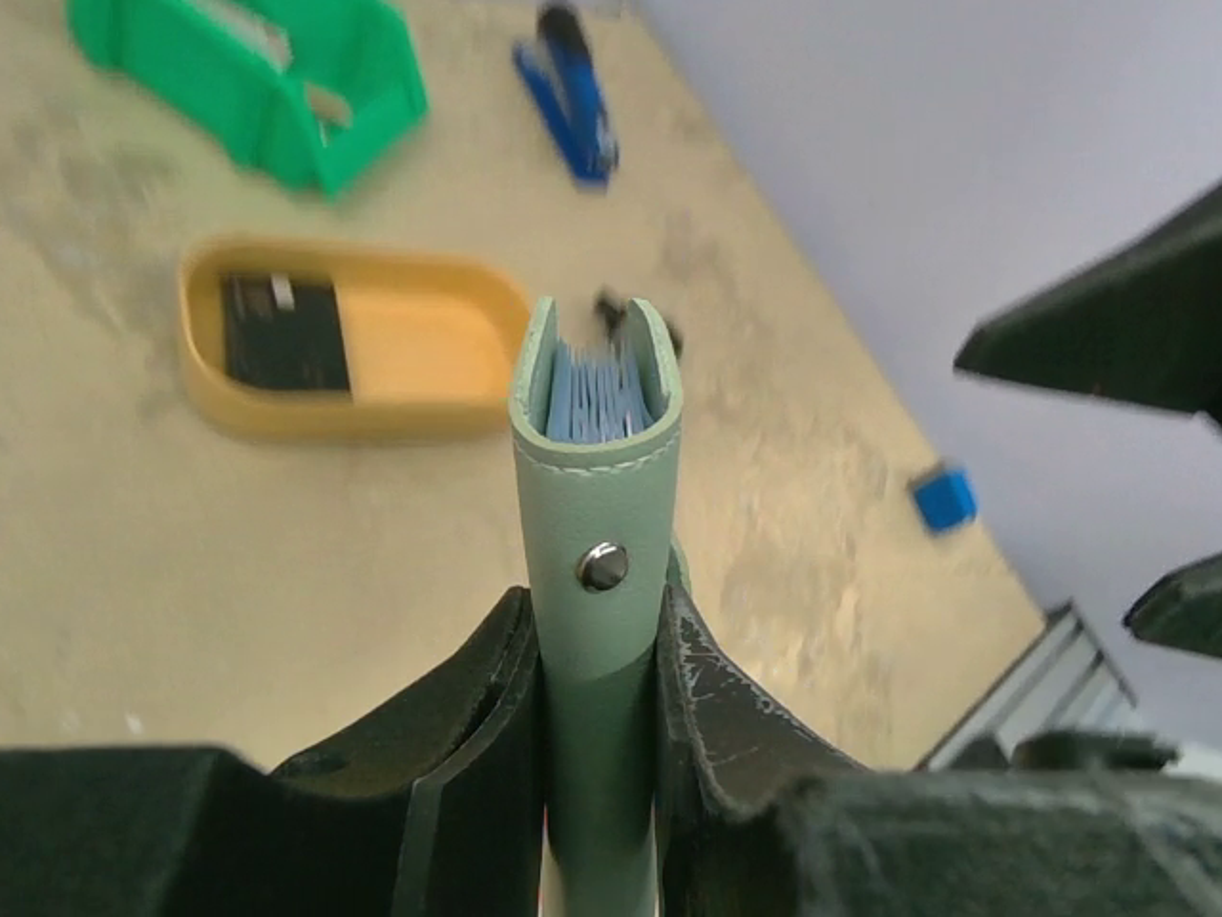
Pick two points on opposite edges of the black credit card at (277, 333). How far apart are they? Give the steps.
Physical span ≈ 5.5 cm
Edge pixels: (226, 333), (340, 333)
Apparent span = 340 - 226 = 114 px
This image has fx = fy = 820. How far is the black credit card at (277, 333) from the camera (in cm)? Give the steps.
Depth = focal length · physical span / apparent span = 820 · 5.5 / 114 = 39.6 cm
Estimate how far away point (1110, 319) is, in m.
0.180
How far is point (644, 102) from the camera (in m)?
0.757
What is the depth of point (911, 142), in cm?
70.0
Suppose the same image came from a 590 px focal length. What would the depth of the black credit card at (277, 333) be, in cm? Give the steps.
Depth = focal length · physical span / apparent span = 590 · 5.5 / 114 = 28.5 cm
